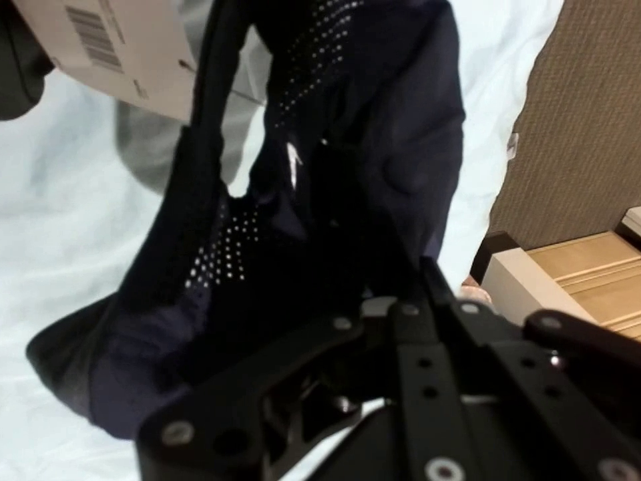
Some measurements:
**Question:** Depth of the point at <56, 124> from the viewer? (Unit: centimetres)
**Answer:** It's 34.0 centimetres away.

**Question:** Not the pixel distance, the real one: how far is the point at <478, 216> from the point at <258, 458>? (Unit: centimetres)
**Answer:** Just about 52.3 centimetres.

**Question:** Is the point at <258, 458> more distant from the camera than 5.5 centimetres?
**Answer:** Yes.

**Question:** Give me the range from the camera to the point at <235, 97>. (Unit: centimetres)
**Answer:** Somewhere near 37.2 centimetres.

